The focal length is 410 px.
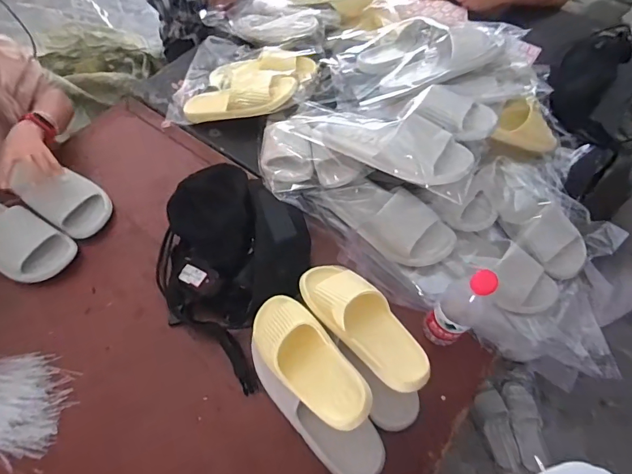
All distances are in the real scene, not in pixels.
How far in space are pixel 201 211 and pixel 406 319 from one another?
16.07 inches

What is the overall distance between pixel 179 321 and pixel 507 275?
23.03 inches

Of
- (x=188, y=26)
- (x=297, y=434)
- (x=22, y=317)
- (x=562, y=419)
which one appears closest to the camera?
(x=297, y=434)

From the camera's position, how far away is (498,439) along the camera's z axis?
1.36 metres

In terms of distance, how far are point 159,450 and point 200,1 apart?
3.755 feet

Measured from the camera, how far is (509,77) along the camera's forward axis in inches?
34.53

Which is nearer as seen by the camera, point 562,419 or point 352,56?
point 352,56

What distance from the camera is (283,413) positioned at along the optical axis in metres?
0.64

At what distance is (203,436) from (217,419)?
0.104 feet

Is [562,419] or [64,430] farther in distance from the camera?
[562,419]

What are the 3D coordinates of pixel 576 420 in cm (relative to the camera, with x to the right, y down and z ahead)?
(92.9, 65.4, 145.4)

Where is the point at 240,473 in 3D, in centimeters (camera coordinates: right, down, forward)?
(-11.3, 35.7, 61.5)

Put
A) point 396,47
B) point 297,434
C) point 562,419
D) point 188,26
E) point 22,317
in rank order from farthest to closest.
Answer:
point 562,419, point 188,26, point 396,47, point 22,317, point 297,434

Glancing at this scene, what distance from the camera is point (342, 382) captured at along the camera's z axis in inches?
22.54

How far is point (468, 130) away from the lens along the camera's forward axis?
72.5 cm

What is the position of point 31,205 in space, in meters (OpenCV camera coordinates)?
(-0.534, -0.059, 0.766)

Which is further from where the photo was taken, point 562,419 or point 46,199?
point 562,419

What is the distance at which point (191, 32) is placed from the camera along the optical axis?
4.365 feet

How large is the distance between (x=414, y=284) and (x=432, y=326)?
9.9 centimetres

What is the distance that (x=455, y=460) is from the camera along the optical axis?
1.37 meters

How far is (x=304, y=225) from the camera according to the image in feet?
2.48

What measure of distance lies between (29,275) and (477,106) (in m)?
0.89

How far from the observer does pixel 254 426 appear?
646mm
